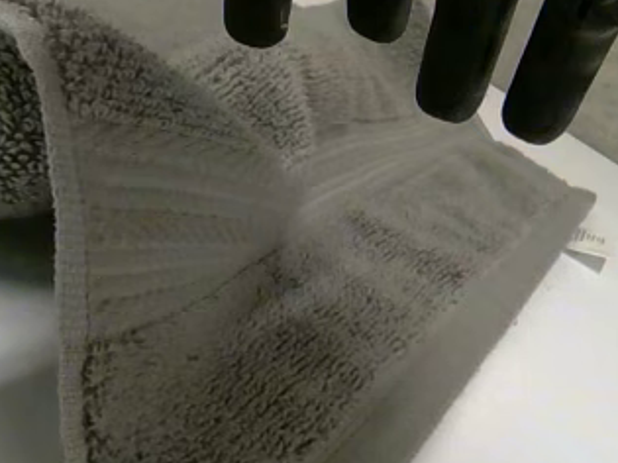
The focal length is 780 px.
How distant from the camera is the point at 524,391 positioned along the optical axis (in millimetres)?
262

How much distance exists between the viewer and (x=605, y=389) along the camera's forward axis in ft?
0.963

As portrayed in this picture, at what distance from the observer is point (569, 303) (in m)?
0.339

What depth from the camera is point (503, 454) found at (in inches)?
9.16

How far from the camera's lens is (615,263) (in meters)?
0.418

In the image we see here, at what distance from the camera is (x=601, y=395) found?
288mm

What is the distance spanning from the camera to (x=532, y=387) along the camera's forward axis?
267 mm
